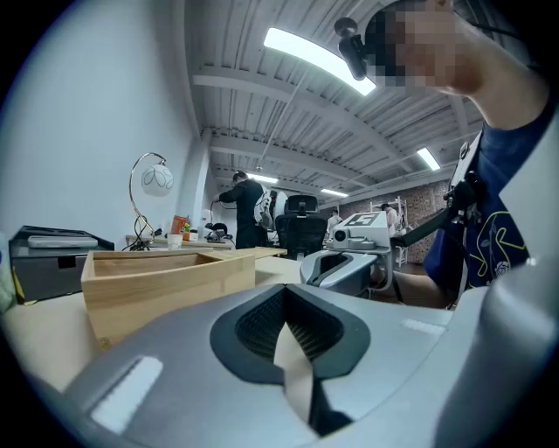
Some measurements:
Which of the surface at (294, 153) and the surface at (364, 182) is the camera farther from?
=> The surface at (364, 182).
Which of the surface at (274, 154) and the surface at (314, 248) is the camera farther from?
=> The surface at (274, 154).
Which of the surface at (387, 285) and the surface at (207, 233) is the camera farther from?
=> The surface at (207, 233).
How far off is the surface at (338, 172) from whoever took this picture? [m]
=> About 3.20 m.
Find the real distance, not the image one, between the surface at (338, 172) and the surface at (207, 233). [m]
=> About 3.33 m.
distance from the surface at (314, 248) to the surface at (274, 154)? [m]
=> About 2.35 m.
